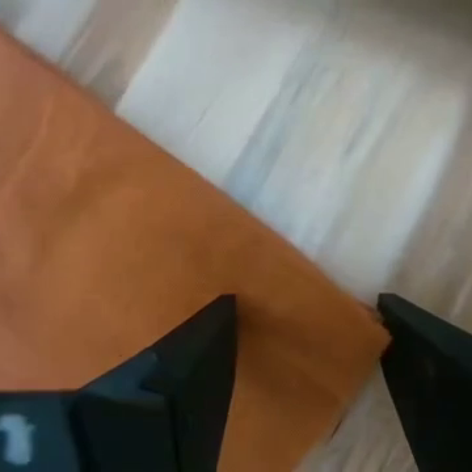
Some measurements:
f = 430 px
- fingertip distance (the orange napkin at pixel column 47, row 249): 7 centimetres.
